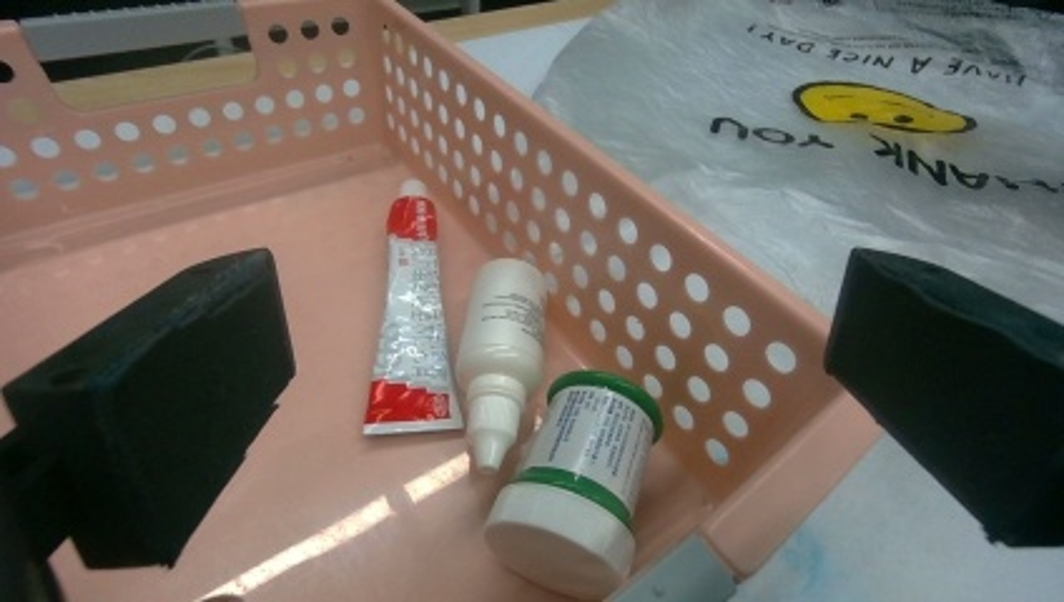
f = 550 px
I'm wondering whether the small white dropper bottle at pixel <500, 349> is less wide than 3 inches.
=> Yes
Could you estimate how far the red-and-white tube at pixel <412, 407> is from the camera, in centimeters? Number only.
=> 19.2
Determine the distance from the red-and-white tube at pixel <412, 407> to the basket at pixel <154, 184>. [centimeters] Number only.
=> 18.6
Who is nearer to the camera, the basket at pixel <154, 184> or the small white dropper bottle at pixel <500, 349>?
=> small white dropper bottle
